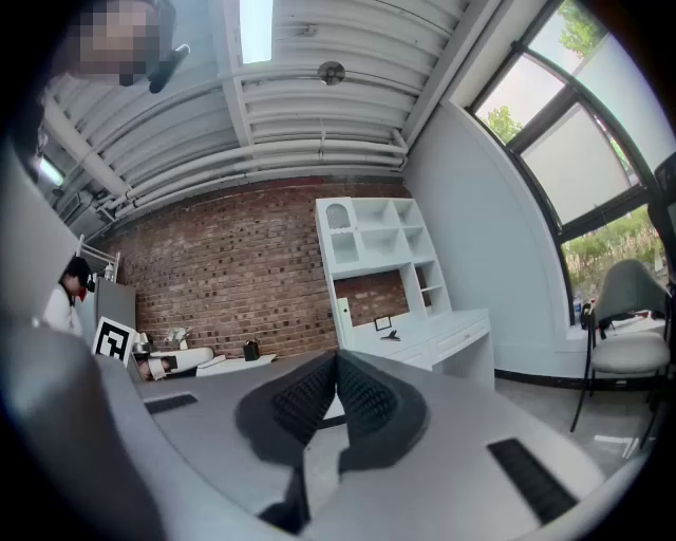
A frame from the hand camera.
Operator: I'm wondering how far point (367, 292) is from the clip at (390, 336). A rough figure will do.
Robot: About 591mm
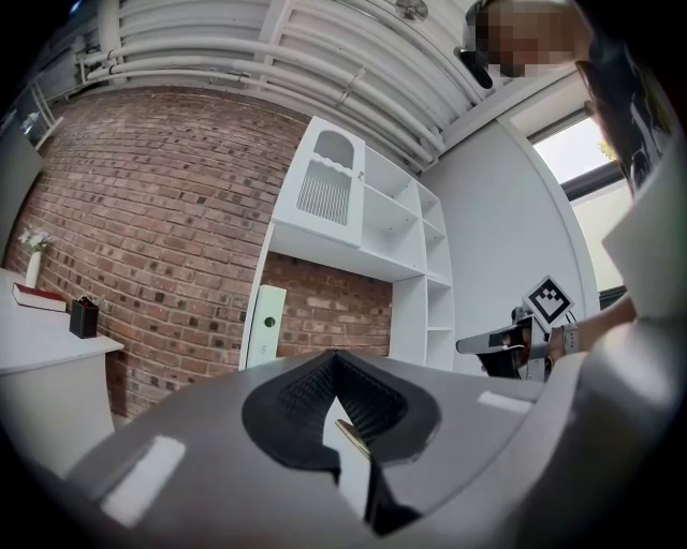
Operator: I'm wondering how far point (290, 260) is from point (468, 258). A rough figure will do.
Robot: About 1199mm
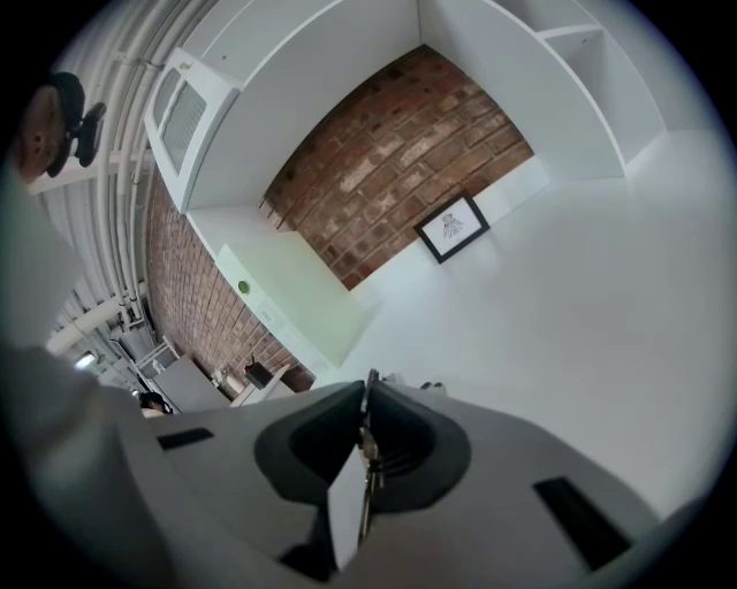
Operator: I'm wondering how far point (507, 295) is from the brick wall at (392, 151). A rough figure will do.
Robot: About 476mm
